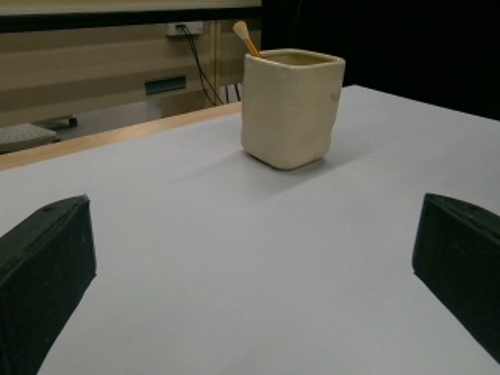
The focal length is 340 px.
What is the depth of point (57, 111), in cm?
136.4
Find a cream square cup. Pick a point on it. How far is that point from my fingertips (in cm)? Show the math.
Where the fingertips would meet: pixel (246, 210), depth: about 11.4 cm
Cream square cup: pixel (294, 78), depth: about 30.4 cm
Forward = object depth - fingertip depth = 30.4 - 11.4 = 19.0 cm
Right of the fingertips: about 5.9 cm
Down from the fingertips: about -10.5 cm
Straight-line distance = sqrt(forward^2 + right^2 + down^2) = sqrt(19.0^2 + 5.9^2 + (-10.5)^2) = 22.5 cm
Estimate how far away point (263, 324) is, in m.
0.198
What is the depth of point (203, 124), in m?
0.479
